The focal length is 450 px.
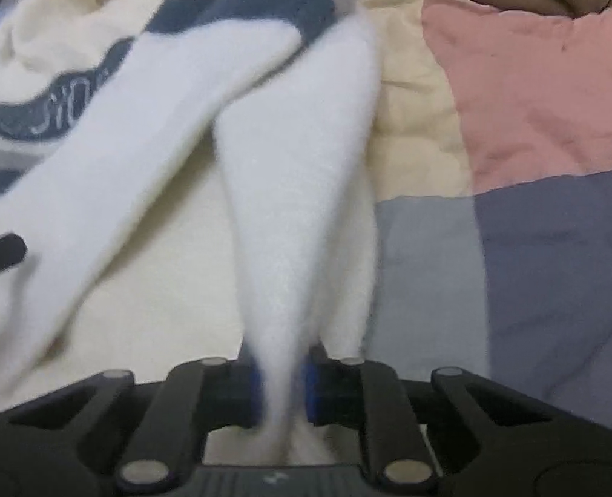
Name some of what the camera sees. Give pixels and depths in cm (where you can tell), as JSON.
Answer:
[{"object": "patchwork quilt", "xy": [542, 102], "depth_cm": 23.0}, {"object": "sweater", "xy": [77, 102]}]

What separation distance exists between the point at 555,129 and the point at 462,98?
59 mm

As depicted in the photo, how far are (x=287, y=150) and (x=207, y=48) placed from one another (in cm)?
12.6

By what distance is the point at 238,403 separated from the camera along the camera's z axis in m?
0.093

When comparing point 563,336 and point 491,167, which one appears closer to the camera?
point 563,336

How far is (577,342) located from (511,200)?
0.273 feet

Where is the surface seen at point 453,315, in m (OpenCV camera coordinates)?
(0.072, 0.033, 0.210)

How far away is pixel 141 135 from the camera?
273 millimetres

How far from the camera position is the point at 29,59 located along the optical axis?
412mm

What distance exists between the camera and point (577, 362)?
7.05 inches

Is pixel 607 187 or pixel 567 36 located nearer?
pixel 607 187

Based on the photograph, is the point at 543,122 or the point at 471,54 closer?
the point at 543,122

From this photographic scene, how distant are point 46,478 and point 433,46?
319 mm

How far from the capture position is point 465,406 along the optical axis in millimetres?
74

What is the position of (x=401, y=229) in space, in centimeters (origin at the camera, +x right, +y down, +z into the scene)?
(5.1, -1.0, 23.7)

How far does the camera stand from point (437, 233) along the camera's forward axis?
0.231 m

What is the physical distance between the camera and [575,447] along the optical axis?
5.9 cm

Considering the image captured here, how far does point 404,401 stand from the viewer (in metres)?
0.078
